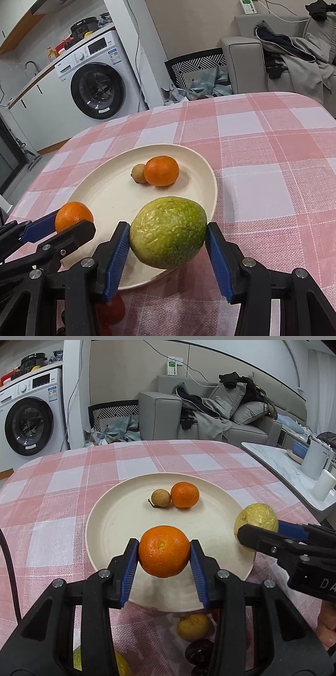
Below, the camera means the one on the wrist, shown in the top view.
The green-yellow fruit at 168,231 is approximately 4 centimetres in width.
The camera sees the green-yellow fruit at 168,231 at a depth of 10 centimetres.
